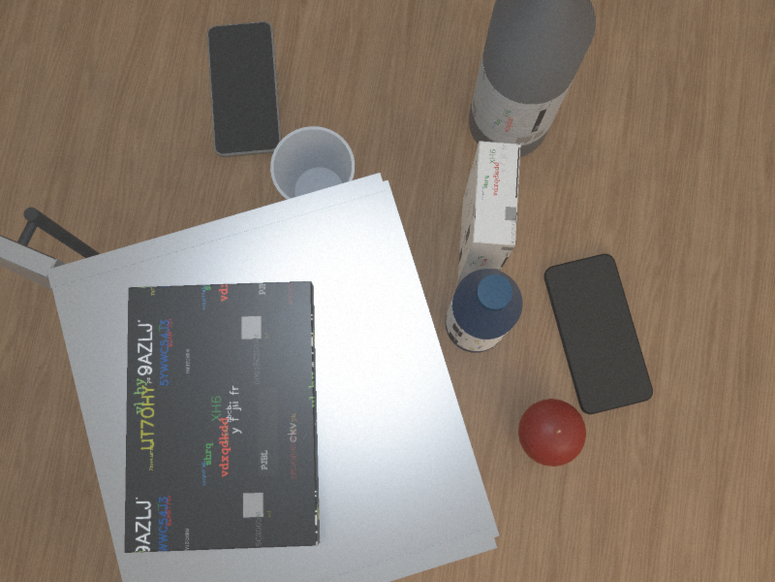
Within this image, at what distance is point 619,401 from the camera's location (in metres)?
0.936

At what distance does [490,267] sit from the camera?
34.73 inches

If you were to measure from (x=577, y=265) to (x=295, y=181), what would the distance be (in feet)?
1.028

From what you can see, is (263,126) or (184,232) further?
(263,126)

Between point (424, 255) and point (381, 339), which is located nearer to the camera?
point (381, 339)

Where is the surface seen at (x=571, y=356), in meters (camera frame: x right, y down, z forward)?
(0.190, 0.068, 0.945)

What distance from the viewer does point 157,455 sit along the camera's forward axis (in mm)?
532

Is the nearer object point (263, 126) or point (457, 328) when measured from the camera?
point (457, 328)

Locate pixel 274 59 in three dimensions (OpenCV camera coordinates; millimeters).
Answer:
(-124, -255, 1005)

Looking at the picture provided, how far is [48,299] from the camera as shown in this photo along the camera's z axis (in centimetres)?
96.5

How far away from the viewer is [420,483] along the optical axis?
54.8 cm

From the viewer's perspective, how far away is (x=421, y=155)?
0.992m

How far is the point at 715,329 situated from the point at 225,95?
1.908ft

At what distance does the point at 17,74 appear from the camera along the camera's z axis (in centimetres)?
101.1

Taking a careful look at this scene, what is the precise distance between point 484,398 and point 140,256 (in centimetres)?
47.1

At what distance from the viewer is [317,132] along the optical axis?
0.913 meters

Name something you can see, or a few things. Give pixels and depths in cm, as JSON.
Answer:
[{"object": "box", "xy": [489, 208], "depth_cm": 79.3}, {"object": "cup", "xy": [311, 162], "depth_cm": 97.3}]

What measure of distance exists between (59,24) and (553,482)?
0.735m
